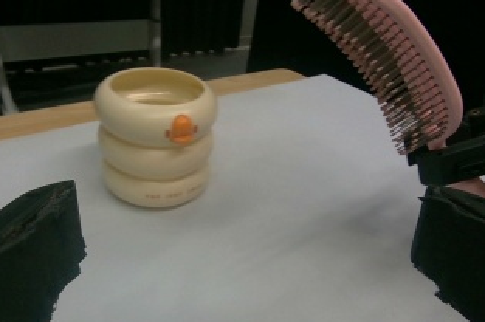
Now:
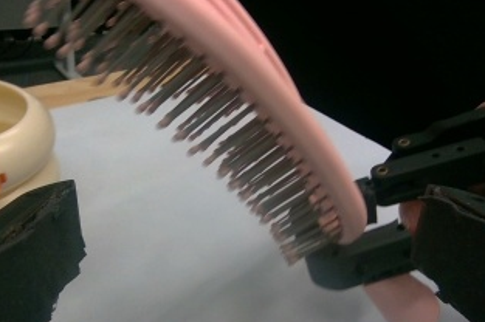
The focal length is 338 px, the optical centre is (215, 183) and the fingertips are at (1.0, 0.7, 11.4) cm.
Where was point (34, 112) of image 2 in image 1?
[208, 93]
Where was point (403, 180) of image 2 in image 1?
out of view
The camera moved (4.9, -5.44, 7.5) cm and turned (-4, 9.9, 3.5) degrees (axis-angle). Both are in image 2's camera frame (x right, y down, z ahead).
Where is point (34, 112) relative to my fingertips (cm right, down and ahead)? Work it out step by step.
In image 1: (208, 93)
Lens distortion: small
Without the rotation = (208, 93) rotated by (4, -9.9, -3.5) degrees = (141, 67)
Disparity in x = 141 - 34 = 107 px
Pixels from centre = 141 - 215 = -74 px
Depth = (focal length · move right - pixels from centre · move ahead) / disparity = (338 · 4.9 - (-74) · 7.5) / 107 = (1656.2 - (-555)) / 107 = 2211.2 / 107 = 20.7 cm
Right of the camera = (x - centre x) · depth / focal length = (34 - 215) · 20.7 / 338 = -11.1 cm
Down from the camera = (y - centre y) · depth / focal length = (112 - 183) · 20.7 / 338 = -4.3 cm
From the fingertips = (right, down, depth) - fingertips = (-11.1, -4.3, 20.7) - (1.0, 0.7, 11.4) = (-12.1, -5.0, 9.3) cm
Is that point where the fingertips would close? no
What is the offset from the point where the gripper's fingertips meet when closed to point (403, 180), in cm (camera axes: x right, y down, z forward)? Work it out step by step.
In image 1: out of view, so can't triangulate
Estimated depth ≈ 15.4 cm
Right of the camera = (x - centre x) · depth / focal length = (403 - 215) · 15.4 / 338 = 8.6 cm
Down from the camera = (y - centre y) · depth / focal length = (180 - 183) · 15.4 / 338 = -0.1 cm
From the fingertips = (right, down, depth) - fingertips = (8.6, -0.1, 15.4) - (1.0, 0.7, 11.4) = (7.6, -0.8, 4.0) cm
Is that point where the fingertips would close? no
